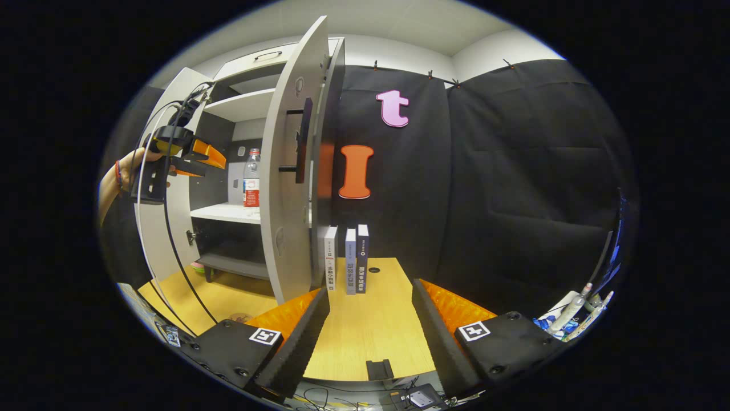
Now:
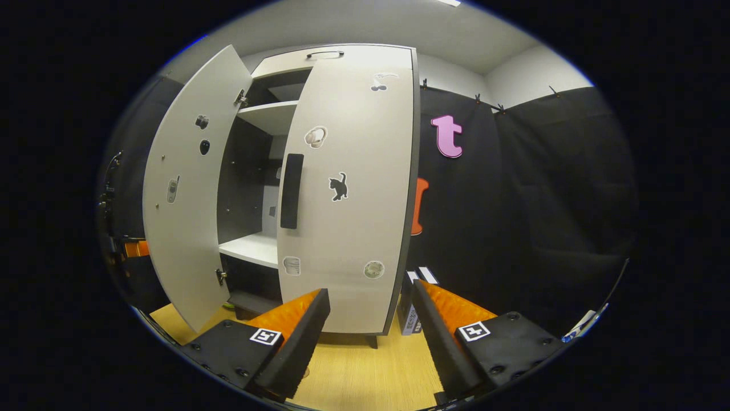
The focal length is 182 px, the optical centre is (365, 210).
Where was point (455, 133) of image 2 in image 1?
[401, 106]
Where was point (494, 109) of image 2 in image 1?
[447, 84]
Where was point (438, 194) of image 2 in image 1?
[383, 160]
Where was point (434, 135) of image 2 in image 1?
[379, 108]
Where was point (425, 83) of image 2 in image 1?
[376, 64]
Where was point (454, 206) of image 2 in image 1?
[400, 172]
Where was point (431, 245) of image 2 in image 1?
[379, 208]
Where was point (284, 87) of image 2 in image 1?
[243, 83]
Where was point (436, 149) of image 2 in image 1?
[380, 120]
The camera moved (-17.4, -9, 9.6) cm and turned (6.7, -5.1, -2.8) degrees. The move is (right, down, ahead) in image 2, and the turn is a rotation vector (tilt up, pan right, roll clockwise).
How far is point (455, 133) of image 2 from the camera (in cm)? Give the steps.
In image 1: (401, 106)
Lens distortion: too large to triangulate
Estimated depth: about 82.6 cm
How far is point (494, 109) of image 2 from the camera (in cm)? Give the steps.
In image 1: (447, 84)
Lens distortion: too large to triangulate
Estimated depth: about 81.7 cm
